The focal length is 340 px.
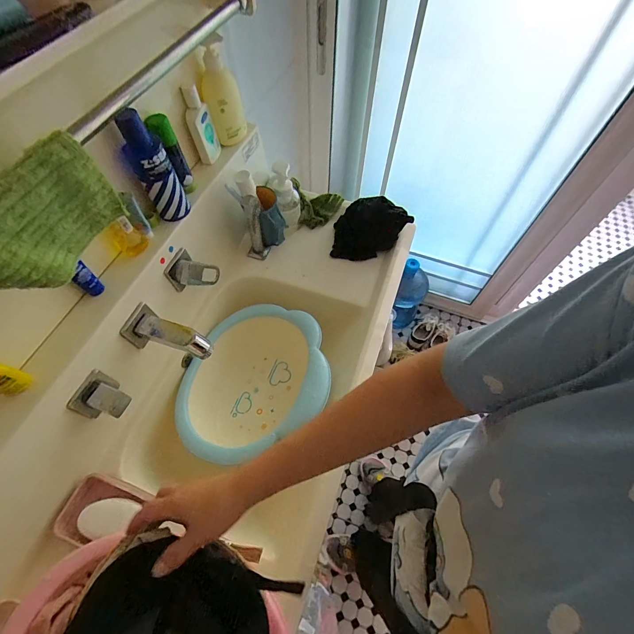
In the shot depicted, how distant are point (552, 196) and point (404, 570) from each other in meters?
1.083

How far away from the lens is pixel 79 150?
13.74 inches

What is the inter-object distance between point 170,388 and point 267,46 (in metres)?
0.939

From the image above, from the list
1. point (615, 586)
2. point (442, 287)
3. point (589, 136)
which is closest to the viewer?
point (615, 586)

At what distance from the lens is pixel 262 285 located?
0.724 m

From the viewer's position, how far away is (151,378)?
62.2 cm

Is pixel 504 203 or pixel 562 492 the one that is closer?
pixel 562 492

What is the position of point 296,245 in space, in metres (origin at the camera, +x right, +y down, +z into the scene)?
(-0.046, -0.163, 0.765)

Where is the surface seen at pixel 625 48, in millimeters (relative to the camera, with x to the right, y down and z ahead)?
(696, -606, 755)

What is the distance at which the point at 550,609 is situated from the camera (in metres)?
0.181

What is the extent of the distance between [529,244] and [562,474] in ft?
3.970

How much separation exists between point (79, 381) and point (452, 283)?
4.539 ft

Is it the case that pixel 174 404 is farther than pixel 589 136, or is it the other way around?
pixel 589 136

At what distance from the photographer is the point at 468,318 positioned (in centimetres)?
161.3

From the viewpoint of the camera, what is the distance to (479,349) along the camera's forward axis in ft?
0.912

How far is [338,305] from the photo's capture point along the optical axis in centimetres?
71.4

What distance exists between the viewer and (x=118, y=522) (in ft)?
1.544

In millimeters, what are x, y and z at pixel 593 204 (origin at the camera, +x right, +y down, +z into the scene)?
(842, -344, 1022)

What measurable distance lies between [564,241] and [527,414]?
3.966 feet

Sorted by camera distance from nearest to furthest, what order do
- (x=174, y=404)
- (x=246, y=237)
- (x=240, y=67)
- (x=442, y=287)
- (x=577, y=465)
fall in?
(x=577, y=465)
(x=174, y=404)
(x=246, y=237)
(x=240, y=67)
(x=442, y=287)

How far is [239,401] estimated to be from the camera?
70.6 centimetres

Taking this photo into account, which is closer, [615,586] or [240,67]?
[615,586]

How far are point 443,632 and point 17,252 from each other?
0.503m
